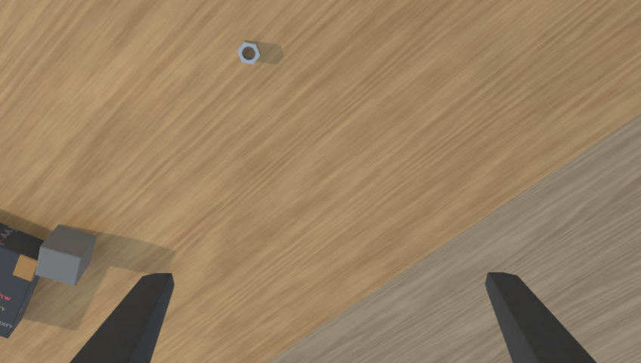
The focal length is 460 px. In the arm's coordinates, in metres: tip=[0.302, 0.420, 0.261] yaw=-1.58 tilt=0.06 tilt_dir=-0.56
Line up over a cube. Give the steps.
Cube: pixel (65, 255)
Going straight down, the gripper lands at: (315, 75)
Gap right in the picture ≈ -0.187 m
Gap up in the picture ≈ -0.124 m
Picture right, in the arm's axes = (cos(yaw), sin(yaw)) = (cos(-1.58), sin(-1.58)) = (-0.009, -1.000)
Picture up, in the arm's axes = (-sin(yaw), cos(yaw)) = (1.000, -0.009)
Move = gap right * picture right + gap up * picture up = -0.187 * (-0.009, -1.000) + (-0.124) * (1.000, -0.009) = (-0.122, 0.188) m
Goal = tip + move = (0.302, 0.420) + (-0.122, 0.188) = (0.180, 0.608) m
Length of the move = sqrt((-0.122)^2 + 0.188^2) = 0.224 m
Lined up to begin with (within 0.02 m)? 0.224 >= 0.02, so no
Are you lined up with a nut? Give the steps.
Nut: pixel (246, 58)
Going straight down, the gripper lands at: (315, 75)
Gap right in the picture ≈ -0.045 m
Gap up in the picture ≈ 0.013 m
Picture right, in the arm's axes = (cos(yaw), sin(yaw)) = (cos(-1.58), sin(-1.58)) = (-0.009, -1.000)
Picture up, in the arm's axes = (-sin(yaw), cos(yaw)) = (1.000, -0.009)
Move = gap right * picture right + gap up * picture up = -0.045 * (-0.009, -1.000) + 0.013 * (1.000, -0.009) = (0.013, 0.045) m
Goal = tip + move = (0.302, 0.420) + (0.013, 0.045) = (0.315, 0.465) m
Length of the move = sqrt(0.013^2 + 0.045^2) = 0.047 m
Lined up (within 0.02 m)? 0.047 >= 0.02, so no
